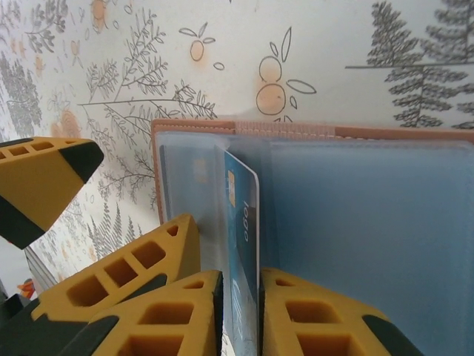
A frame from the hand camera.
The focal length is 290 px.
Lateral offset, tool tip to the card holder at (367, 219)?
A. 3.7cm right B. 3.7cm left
A
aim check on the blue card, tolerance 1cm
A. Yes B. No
B
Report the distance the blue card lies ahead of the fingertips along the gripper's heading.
1.5cm
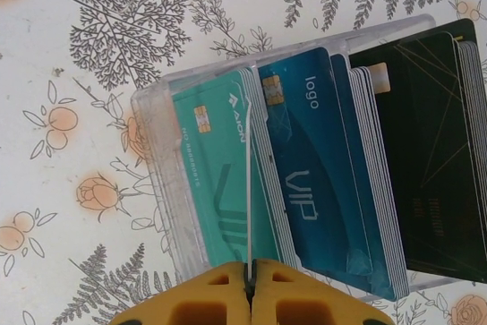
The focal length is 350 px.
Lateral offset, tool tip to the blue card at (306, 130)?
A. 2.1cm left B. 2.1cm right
B
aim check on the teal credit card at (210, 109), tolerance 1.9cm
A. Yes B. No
B
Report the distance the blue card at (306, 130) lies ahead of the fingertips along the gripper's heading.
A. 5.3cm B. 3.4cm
A
